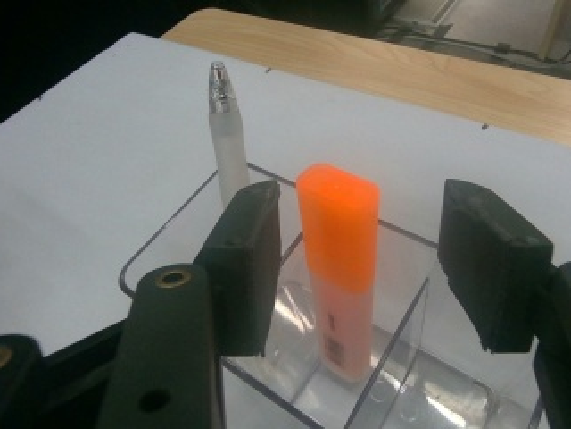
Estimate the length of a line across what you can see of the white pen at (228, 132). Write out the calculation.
Physical span ≈ 1.1 cm
Edges: (210, 135), (242, 131)
Apparent span = √((242 − 210)² + (135 − 131)²) = 32 px
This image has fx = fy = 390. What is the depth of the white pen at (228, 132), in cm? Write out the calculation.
Distance from the camera = focal length × physical span ÷ apparent span = 390 × 1.1 ÷ 32 = 13.4 cm
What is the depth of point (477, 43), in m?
1.490
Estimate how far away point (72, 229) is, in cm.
27.5
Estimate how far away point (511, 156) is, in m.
0.263
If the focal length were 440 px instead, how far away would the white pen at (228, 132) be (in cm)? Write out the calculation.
Distance from the camera = focal length × physical span ÷ apparent span = 440 × 1.1 ÷ 32 = 15.1 cm
